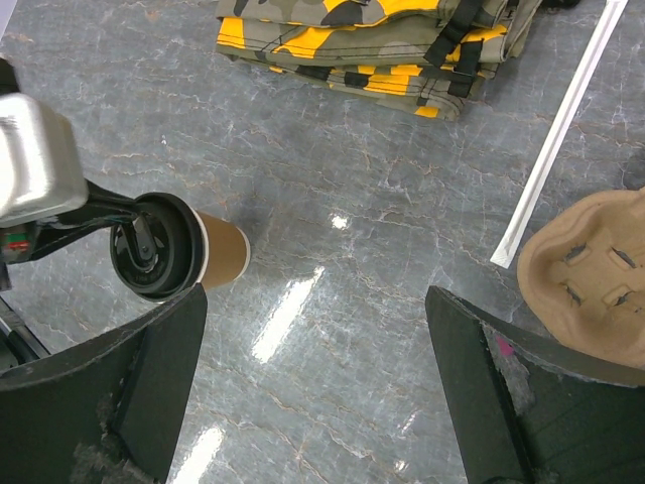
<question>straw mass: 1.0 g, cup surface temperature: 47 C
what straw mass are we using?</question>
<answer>The straw mass is 1.0 g.</answer>
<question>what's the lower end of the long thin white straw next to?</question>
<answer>the brown molded carrier</answer>
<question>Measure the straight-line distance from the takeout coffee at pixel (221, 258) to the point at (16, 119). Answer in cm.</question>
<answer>~21.5 cm</answer>
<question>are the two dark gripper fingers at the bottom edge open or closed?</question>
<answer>They're open, with a wide gap between them.</answer>
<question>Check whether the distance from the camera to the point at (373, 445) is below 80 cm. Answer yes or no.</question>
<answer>Yes</answer>
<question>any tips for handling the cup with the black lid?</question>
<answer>Keep it upright and grip the sides gently so it doesn't crush or spill.</answer>
